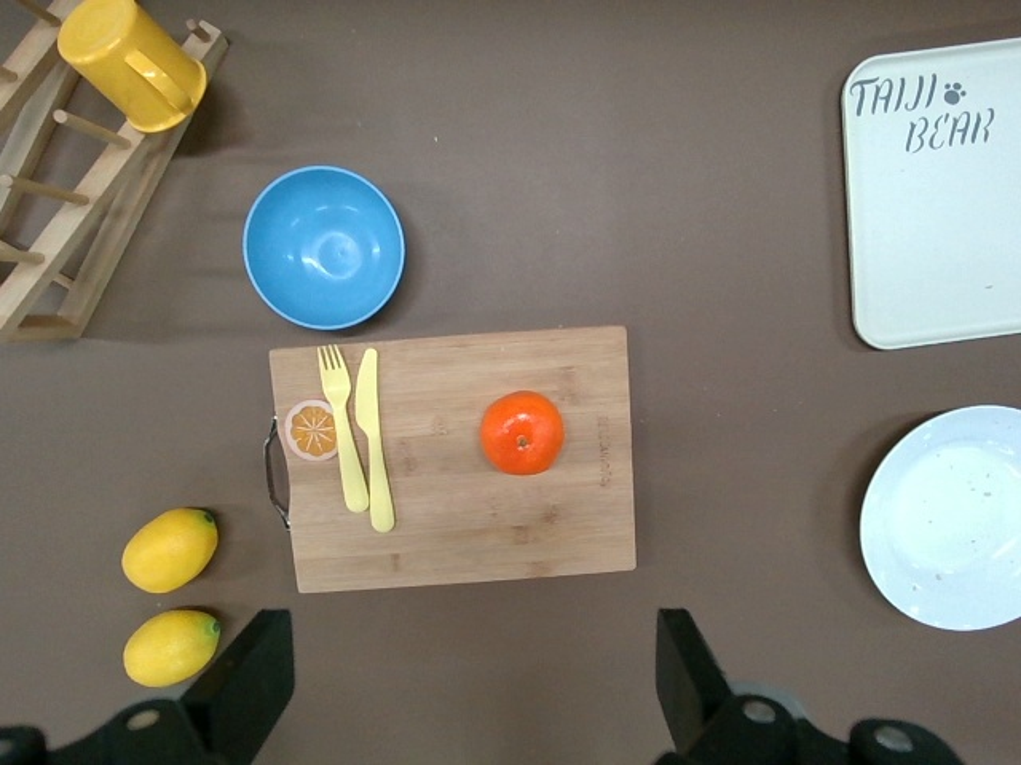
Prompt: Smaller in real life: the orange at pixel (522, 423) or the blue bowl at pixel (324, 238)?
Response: the orange

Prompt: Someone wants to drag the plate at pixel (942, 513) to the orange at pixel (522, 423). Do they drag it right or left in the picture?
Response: left

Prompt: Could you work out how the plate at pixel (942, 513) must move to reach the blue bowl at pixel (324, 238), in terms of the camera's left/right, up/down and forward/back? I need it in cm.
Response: left: 59.4 cm; up: 25.9 cm; back: 5.5 cm

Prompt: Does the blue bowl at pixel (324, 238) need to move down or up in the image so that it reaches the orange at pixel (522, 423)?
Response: down

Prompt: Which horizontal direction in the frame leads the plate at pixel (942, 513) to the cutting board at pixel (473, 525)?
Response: left

